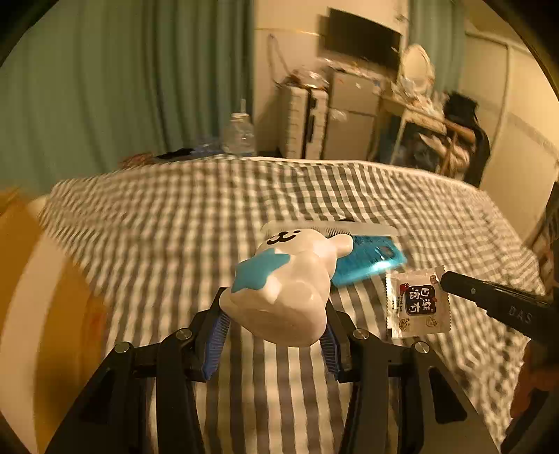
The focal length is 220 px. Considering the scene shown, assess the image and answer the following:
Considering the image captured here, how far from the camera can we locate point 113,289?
15.9cm

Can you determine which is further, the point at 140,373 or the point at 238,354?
the point at 238,354

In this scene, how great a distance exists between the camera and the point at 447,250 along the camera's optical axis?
21.0cm

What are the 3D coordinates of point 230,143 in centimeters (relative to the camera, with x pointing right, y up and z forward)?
(-26.2, 59.5, 125.4)

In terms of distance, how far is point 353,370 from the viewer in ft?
0.201

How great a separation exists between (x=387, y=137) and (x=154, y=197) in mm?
1947

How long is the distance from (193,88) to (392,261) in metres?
1.894

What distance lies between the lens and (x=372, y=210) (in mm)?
244

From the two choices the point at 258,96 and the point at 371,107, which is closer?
the point at 371,107

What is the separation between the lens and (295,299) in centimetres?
7.7

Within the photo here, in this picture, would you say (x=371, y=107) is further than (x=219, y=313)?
Yes

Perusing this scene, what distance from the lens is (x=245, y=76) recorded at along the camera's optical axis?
137.7 cm

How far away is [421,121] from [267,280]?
1.919 meters

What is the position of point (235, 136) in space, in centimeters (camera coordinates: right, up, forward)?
(-22.7, 63.3, 122.0)

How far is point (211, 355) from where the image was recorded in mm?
73

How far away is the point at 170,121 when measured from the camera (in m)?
1.525

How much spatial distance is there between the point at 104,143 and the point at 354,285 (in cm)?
133.2

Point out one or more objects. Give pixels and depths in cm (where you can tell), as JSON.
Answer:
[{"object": "crinkly white snack sachet", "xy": [416, 302]}, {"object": "blue star", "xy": [258, 271], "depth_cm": 8.6}, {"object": "shiny blue foil packet", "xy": [367, 258], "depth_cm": 19.6}, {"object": "pale flat comb", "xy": [363, 229], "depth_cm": 22.0}, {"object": "grey-and-white checked cloth", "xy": [196, 210], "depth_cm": 22.5}]
